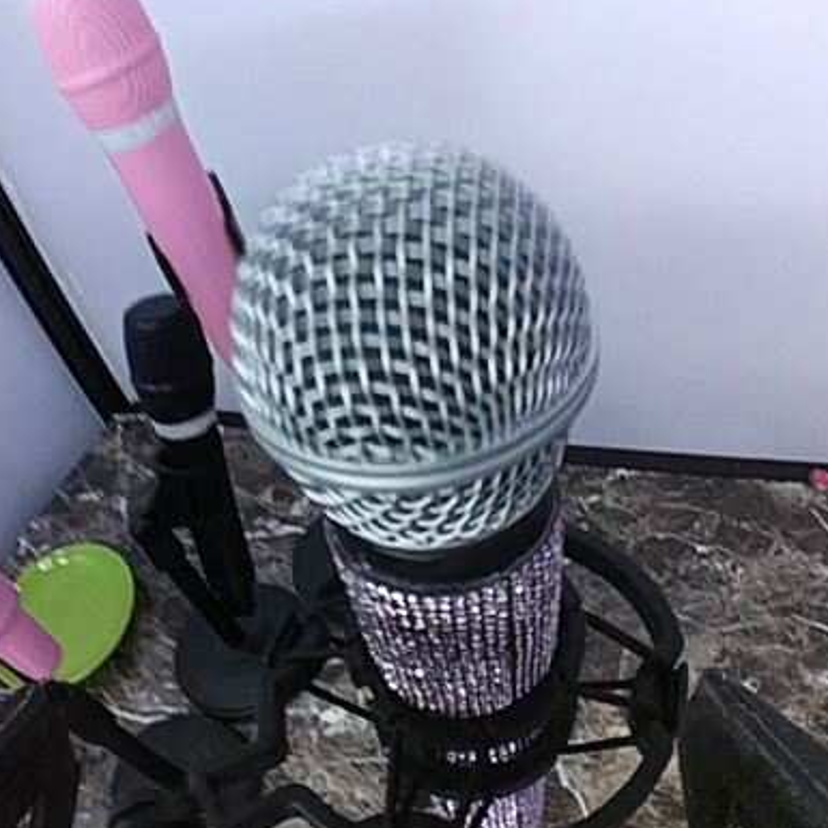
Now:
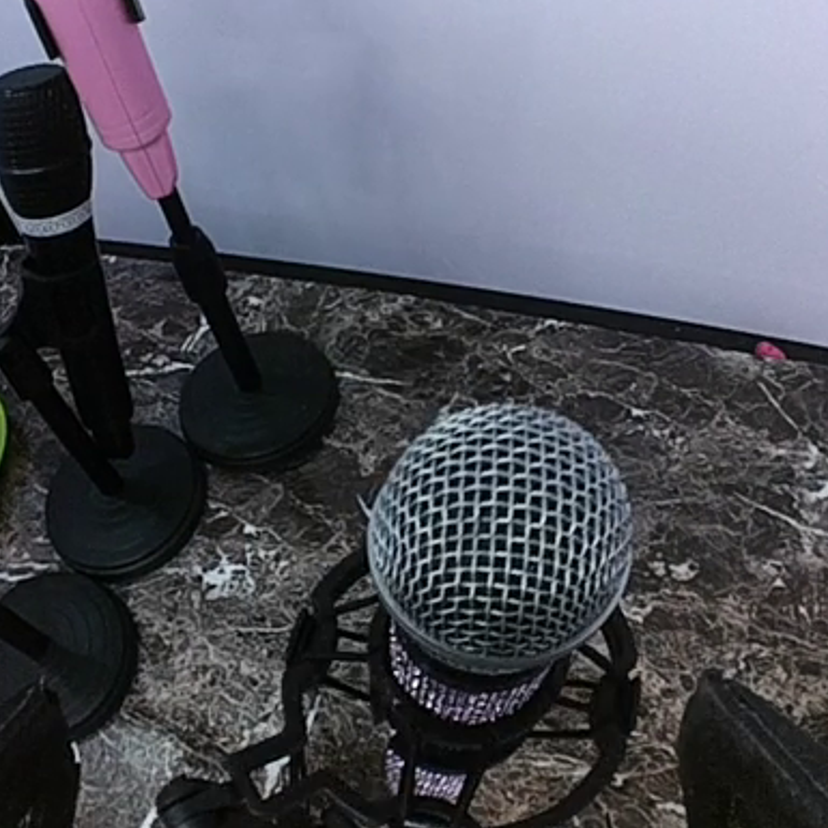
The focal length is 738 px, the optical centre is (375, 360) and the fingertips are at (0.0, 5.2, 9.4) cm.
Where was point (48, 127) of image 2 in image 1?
[176, 350]
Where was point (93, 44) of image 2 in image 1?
[212, 284]
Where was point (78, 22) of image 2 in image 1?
[197, 266]
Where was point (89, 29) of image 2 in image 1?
[207, 272]
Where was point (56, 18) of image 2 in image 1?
[180, 265]
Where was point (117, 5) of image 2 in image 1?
[228, 248]
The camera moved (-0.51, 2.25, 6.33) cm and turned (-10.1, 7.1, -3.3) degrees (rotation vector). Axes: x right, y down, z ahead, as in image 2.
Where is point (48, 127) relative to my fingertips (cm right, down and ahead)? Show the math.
Same point in image 1: (176, 350)
Lens distortion: too large to triangulate
Depth by eye ≈ 27.4 cm
Right of the camera ≈ -13.5 cm
Down from the camera ≈ -9.6 cm
From the fingertips = (right, down, depth) - fingertips = (-13.5, -9.6, 27.4) - (0.0, 5.2, 9.4) = (-13.5, -14.8, 18.0) cm
Between the fingers? no
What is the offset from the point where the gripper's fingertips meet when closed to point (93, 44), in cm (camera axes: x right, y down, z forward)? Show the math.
Same point in image 1: (212, 284)
Lens distortion: too large to triangulate
Depth by eye ≈ 23.9 cm
Right of the camera ≈ -10.3 cm
Down from the camera ≈ -11.6 cm
From the fingertips = (right, down, depth) - fingertips = (-10.3, -11.6, 23.9) - (0.0, 5.2, 9.4) = (-10.3, -16.8, 14.5) cm
Between the fingers? no
